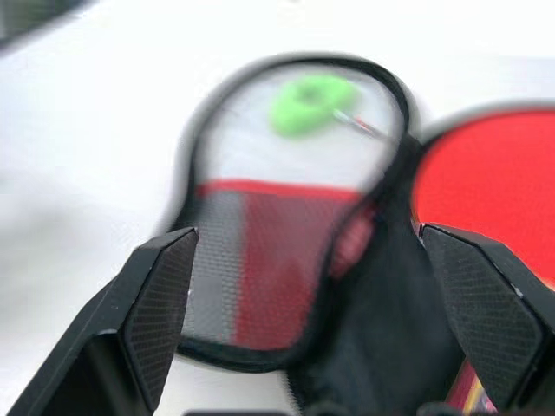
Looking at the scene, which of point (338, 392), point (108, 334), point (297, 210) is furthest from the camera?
point (297, 210)

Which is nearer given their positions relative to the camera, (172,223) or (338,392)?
(338,392)

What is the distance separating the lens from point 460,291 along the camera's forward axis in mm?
85

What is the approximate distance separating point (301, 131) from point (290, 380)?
201 mm

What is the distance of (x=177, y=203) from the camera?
0.866ft

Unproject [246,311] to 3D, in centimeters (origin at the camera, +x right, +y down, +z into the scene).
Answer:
(-1.5, 6.0, 19.7)

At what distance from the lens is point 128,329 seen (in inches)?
2.41

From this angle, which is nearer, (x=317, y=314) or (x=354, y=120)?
(x=317, y=314)

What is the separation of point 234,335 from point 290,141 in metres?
0.172

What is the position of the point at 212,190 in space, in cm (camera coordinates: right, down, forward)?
(-4.5, -1.3, 25.3)

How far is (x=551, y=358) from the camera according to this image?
0.059 m

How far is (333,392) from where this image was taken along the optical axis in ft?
0.551

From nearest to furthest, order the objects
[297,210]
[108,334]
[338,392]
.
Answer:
[108,334], [338,392], [297,210]

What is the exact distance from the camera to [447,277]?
0.299 ft

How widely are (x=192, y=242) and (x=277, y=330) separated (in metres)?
0.104

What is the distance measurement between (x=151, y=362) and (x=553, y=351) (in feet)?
0.245

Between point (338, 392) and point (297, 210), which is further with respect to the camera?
point (297, 210)

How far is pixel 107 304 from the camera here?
0.064 m

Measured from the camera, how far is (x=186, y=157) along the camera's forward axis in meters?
0.292

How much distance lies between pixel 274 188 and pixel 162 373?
0.612ft

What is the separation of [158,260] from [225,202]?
0.172 m

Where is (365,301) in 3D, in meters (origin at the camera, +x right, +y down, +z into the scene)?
(0.053, 0.053, 0.194)

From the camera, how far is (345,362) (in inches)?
6.91
